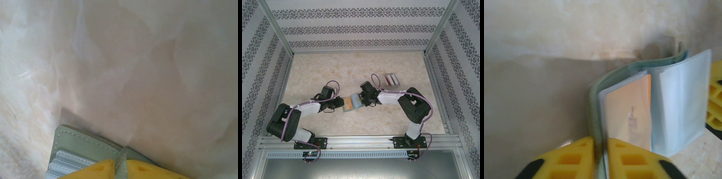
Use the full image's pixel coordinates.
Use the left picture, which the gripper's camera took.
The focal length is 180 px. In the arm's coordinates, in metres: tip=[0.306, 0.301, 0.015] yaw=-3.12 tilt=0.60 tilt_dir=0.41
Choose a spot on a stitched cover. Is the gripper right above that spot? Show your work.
Stitched cover: pixel (78, 141)
Where the gripper would land: (122, 167)
Error right in the image ≈ -0.030 m
Error up in the image ≈ 0.004 m
Image right, in the arm's axes = (cos(yaw), sin(yaw)) = (cos(-3.12), sin(-3.12)) = (-1.000, -0.022)
Image up, in the arm's axes = (-sin(yaw), cos(yaw)) = (0.022, -1.000)
Move = error right × image right + error up × image up = -0.030 × (-1.000, -0.022) + 0.004 × (0.022, -1.000) = (0.030, -0.003) m
Goal = tip + move = (0.306, 0.301) + (0.030, -0.003) = (0.336, 0.298) m
Length of the move = √(0.030² + (-0.003)²) = 0.030 m
Lined up (within 0.02 m)? 0.030 ≥ 0.02, so no
